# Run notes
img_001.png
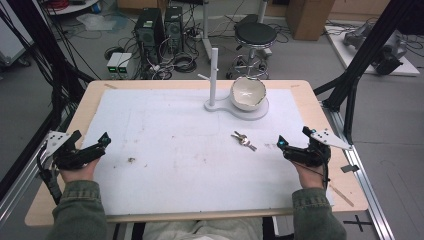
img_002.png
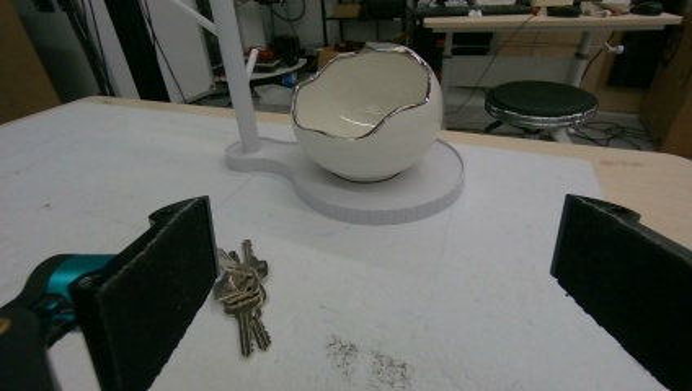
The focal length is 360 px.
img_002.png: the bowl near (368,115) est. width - 12.5 cm.
